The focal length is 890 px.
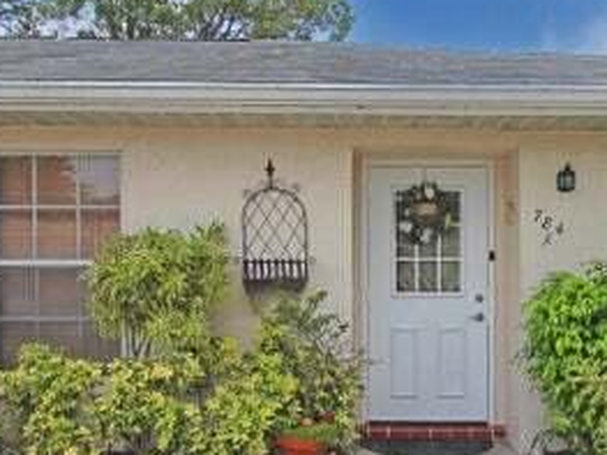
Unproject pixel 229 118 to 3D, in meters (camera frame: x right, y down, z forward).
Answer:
(-0.50, -0.73, 6.35)

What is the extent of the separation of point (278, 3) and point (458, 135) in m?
17.8

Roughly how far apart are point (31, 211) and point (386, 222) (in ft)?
8.85

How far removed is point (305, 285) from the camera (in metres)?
6.53

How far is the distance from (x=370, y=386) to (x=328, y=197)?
1.59 metres

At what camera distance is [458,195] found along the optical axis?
7220mm

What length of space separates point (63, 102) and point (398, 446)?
11.3ft

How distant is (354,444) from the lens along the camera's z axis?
6155mm

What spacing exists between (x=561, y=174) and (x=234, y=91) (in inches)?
98.3

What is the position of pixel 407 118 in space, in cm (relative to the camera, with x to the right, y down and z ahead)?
(73, -73, 626)

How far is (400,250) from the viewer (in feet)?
23.6

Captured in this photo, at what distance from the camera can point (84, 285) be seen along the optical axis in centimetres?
659

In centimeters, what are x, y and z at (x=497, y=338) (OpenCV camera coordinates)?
(156, 90, 704)

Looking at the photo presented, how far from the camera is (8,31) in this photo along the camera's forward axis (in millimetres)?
25508

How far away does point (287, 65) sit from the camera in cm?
709

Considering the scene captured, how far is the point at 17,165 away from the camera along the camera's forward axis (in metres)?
6.75

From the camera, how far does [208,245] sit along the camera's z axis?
6180mm
